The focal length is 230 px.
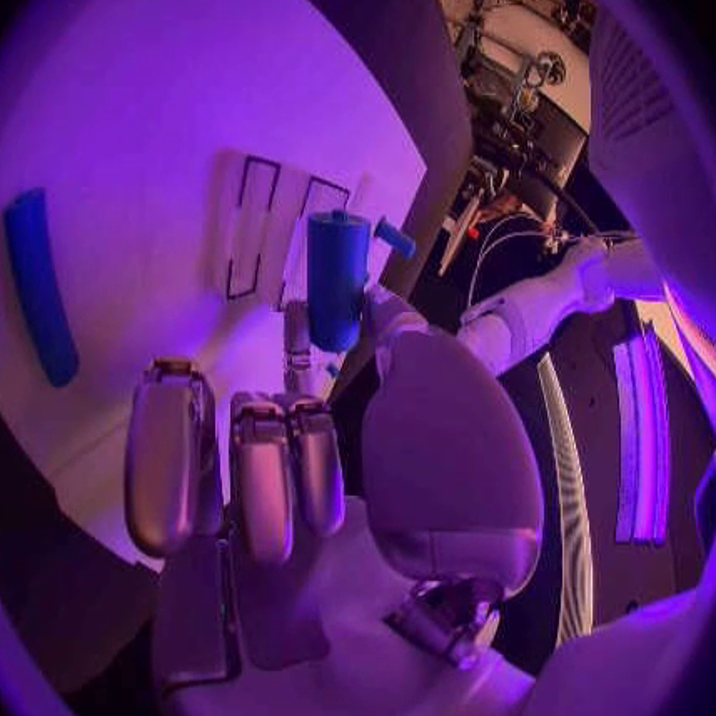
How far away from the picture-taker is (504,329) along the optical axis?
1.121 ft

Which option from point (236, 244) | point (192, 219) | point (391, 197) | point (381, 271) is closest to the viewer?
point (192, 219)

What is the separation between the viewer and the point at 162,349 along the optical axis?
87mm

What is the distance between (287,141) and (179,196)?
0.192 feet

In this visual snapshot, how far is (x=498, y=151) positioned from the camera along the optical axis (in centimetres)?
43.3

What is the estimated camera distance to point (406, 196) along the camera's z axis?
26.3 cm

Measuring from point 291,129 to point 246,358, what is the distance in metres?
0.127

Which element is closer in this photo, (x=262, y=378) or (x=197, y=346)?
(x=197, y=346)

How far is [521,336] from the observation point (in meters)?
0.336

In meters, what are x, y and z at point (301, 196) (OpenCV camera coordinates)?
(-0.033, -0.079, 0.122)

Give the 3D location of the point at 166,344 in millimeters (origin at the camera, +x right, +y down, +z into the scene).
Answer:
(-96, -6, 88)

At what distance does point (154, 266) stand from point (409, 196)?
0.297 m

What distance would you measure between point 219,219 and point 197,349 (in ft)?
0.200

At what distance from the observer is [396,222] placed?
28.2 cm

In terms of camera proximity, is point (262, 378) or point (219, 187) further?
point (262, 378)

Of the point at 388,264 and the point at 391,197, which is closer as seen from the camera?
the point at 391,197

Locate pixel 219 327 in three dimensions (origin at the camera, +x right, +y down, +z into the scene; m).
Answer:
(-0.083, -0.015, 0.119)

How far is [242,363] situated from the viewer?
15.7cm

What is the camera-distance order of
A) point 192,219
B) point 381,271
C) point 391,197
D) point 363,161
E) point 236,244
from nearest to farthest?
point 192,219
point 236,244
point 363,161
point 391,197
point 381,271

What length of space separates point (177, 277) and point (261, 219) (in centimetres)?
5.0

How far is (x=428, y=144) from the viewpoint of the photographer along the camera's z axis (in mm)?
232

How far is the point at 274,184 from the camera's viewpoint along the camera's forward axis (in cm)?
10.1

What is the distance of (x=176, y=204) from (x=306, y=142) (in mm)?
74
